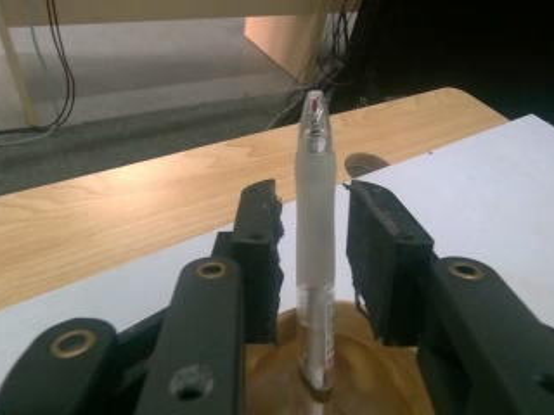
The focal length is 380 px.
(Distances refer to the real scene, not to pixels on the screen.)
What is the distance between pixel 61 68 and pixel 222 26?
0.968m

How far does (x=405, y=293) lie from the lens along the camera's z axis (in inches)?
3.10

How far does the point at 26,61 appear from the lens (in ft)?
4.108

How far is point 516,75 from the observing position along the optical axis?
0.784m

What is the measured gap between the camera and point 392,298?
0.079m

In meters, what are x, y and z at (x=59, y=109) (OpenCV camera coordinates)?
(-0.749, -0.338, 1.286)

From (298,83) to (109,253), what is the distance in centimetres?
162.7

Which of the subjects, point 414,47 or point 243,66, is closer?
point 414,47

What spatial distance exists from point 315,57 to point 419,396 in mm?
1727

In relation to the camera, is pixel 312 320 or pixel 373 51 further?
pixel 373 51

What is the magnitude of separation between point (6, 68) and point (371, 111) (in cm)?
156.8

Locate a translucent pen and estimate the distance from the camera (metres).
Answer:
(315,199), 0.100 metres

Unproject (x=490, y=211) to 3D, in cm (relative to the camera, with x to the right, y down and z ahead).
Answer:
(17.1, 0.3, 30.0)

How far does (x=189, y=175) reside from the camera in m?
0.293

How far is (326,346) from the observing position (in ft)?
0.298

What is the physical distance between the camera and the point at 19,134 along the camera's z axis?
118.2cm

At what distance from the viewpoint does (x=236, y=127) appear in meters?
1.419

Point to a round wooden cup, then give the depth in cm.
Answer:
[359,358], 13.5 cm

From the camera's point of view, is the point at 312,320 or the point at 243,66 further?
the point at 243,66
